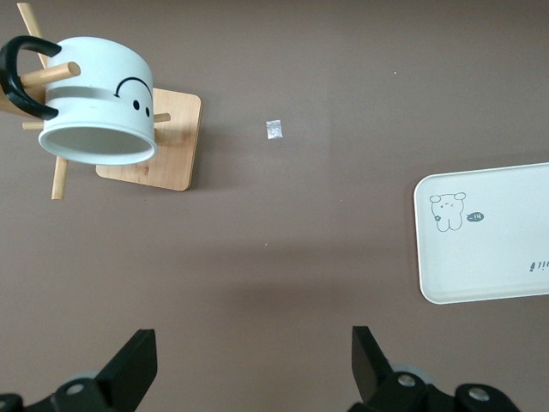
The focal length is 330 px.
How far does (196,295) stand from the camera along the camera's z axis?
576mm

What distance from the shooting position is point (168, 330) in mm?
582

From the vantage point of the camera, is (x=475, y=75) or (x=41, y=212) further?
(x=41, y=212)

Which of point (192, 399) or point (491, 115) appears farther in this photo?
point (192, 399)

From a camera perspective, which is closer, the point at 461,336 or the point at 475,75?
the point at 475,75

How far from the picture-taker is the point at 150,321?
58.2 centimetres

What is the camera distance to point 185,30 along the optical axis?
541 millimetres

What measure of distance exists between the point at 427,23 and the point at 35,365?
0.893 meters

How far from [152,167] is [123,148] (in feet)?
0.732

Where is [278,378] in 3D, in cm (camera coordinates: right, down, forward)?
(0.2, 29.8, 58.3)

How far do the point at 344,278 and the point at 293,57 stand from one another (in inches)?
14.82

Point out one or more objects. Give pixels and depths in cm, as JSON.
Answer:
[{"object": "cup", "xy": [99, 103], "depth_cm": 26.8}, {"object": "tray", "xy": [489, 249], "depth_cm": 55.2}, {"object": "small pale scrap", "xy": [274, 130], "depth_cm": 54.9}]

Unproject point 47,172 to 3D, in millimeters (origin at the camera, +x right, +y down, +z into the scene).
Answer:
(-395, -65, 567)

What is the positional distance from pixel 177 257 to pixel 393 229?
1.214 ft

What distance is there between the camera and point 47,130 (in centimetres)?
26.4

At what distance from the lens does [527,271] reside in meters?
0.553

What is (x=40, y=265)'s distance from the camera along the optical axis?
58.1 centimetres

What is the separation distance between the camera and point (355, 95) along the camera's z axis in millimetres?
541
